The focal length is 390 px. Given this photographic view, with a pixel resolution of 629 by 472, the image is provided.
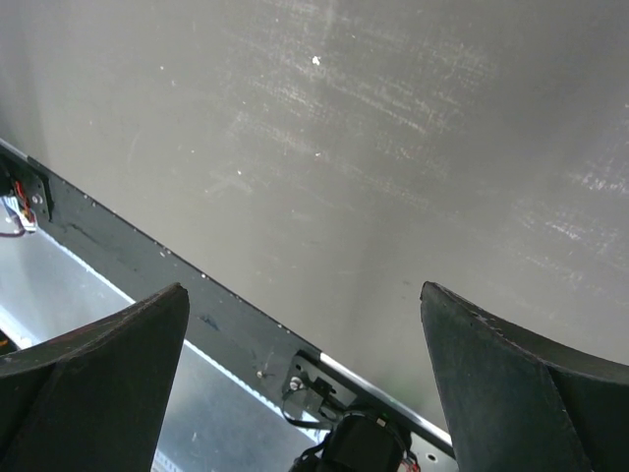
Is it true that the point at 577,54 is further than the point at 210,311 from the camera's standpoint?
No

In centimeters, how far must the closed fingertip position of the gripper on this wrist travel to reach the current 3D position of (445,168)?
13.7

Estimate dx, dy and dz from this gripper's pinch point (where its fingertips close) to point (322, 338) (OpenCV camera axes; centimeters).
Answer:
(1.1, 7.1, 20.6)

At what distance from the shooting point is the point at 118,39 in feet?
1.116

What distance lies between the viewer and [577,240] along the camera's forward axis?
0.214m

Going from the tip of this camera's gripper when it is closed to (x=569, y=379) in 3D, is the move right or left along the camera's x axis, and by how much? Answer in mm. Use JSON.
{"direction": "right", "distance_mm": 48}

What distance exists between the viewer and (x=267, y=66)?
27.3 cm

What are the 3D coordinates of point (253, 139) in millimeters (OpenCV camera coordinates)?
(-49, -79, 306)

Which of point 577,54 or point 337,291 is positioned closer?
point 577,54

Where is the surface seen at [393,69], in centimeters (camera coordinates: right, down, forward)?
(4.7, -10.2, 22.9)

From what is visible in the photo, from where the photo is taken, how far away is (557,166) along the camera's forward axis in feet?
0.673

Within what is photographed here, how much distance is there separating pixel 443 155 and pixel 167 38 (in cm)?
24.0

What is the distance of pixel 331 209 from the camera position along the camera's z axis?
0.293 meters

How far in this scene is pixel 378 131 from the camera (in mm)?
249

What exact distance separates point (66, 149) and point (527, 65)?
0.488 meters

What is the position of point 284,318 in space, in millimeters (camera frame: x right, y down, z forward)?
(-29, 76, 372)

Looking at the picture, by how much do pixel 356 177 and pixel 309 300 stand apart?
127 millimetres

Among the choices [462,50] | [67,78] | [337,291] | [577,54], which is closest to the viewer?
[577,54]

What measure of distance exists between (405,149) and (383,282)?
0.338ft

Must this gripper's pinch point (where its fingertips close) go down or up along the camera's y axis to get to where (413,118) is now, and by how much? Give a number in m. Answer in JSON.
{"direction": "up", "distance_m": 0.094}

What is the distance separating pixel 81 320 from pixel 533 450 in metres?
0.712

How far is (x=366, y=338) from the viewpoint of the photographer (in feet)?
1.073

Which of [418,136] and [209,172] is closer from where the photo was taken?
[418,136]

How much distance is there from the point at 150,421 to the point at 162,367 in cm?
1.6

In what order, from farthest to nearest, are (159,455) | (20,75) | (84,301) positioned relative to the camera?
(159,455), (84,301), (20,75)

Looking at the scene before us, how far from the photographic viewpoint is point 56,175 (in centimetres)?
49.7

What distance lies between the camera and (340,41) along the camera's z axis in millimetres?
239
